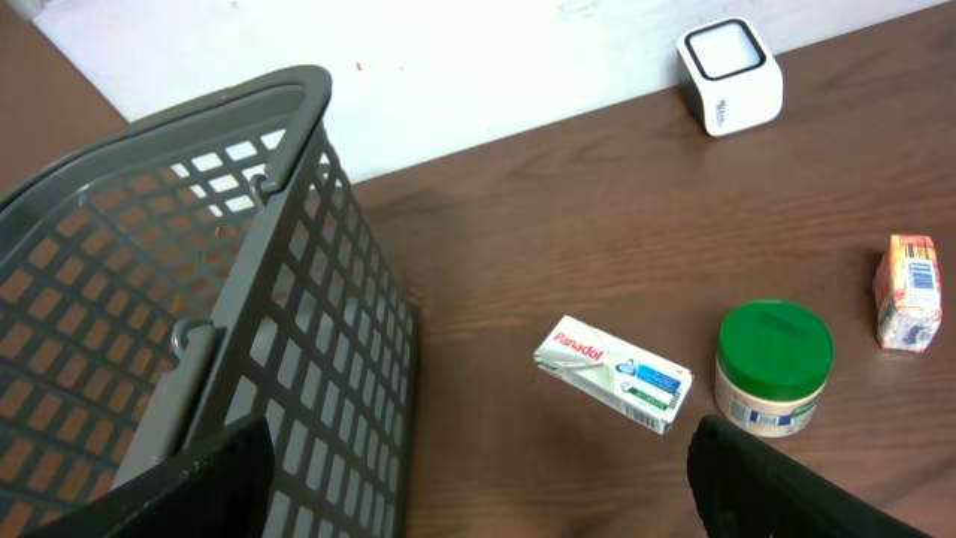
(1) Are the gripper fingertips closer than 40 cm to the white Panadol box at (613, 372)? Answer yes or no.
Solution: yes
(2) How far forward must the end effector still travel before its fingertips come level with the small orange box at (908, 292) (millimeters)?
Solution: Roughly 227 mm.
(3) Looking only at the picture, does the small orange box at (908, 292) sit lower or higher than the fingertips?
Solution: The small orange box at (908, 292) is higher in the picture.
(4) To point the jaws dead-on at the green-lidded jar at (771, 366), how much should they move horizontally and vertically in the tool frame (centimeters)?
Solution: The sideways and vertical offset from the gripper's axis to the green-lidded jar at (771, 366) is 18.2 cm to the right and 11.6 cm down.
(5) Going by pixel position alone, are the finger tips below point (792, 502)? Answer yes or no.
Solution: No.
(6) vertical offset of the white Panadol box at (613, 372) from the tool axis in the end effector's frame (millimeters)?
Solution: It's 175 mm down in the gripper's frame.
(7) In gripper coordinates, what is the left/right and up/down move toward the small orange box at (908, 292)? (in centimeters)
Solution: Move the gripper 30.2 cm to the right and 9.1 cm down.
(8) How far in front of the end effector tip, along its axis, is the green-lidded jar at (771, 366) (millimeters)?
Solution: It's 174 mm.
